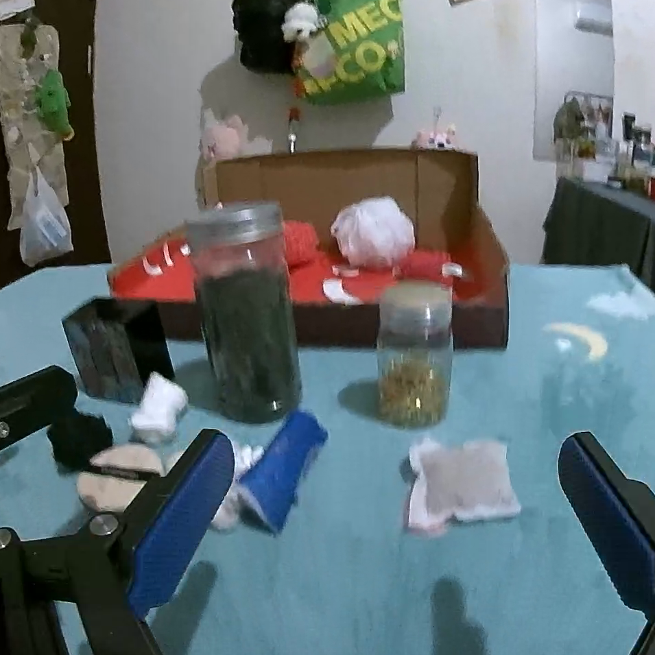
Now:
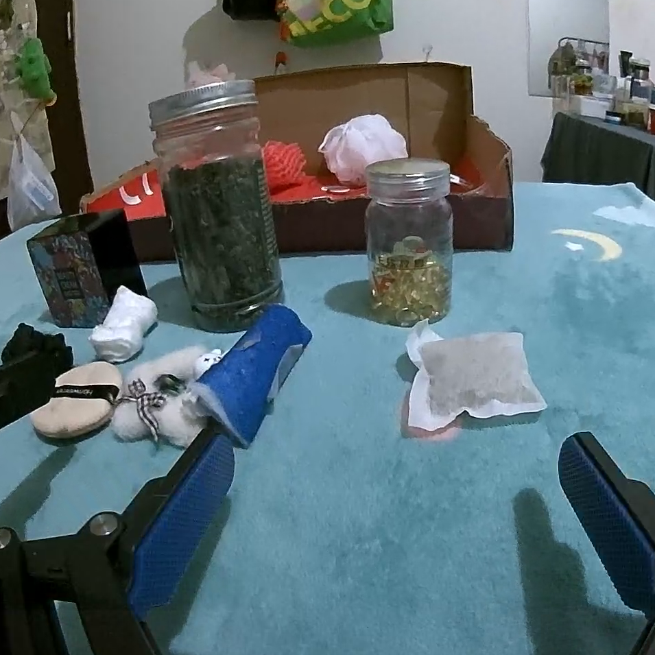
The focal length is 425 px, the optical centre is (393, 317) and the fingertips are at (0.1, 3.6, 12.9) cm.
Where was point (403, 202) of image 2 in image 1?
[411, 330]
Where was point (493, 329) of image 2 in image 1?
[484, 436]
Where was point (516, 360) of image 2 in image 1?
[499, 469]
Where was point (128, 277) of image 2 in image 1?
[154, 352]
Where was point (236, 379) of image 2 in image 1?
[269, 481]
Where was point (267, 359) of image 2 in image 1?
[293, 461]
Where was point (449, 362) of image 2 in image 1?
[444, 470]
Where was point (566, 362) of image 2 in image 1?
[544, 467]
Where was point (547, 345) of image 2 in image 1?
[529, 451]
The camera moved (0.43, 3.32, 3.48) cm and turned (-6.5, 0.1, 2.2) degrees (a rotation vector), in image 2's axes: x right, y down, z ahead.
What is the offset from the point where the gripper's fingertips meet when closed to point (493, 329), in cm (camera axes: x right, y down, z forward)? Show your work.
Same point in image 1: (484, 436)
Lens distortion: too large to triangulate
Depth by eye ≈ 20.7 cm
Right of the camera = (x - centre x) * depth / focal length = (493 - 393) * 20.7 / 425 = 4.9 cm
Down from the camera = (y - centre y) * depth / focal length = (329 - 317) * 20.7 / 425 = 0.6 cm
From the fingertips = (right, down, depth) - fingertips = (4.9, 0.6, 20.7) - (0.1, 3.6, 12.9) = (4.8, -3.0, 7.8) cm
Between the fingers? no
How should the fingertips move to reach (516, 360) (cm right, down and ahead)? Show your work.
Same point in image 1: (499, 469)
Lens distortion: too large to triangulate
Depth by eye ≈ 16.7 cm
Right of the camera ≈ 5.0 cm
Down from the camera ≈ 1.7 cm
From the fingertips = (right, down, depth) - fingertips = (5.0, 1.7, 16.7) - (0.1, 3.6, 12.9) = (4.9, -1.9, 3.8) cm
Between the fingers? no
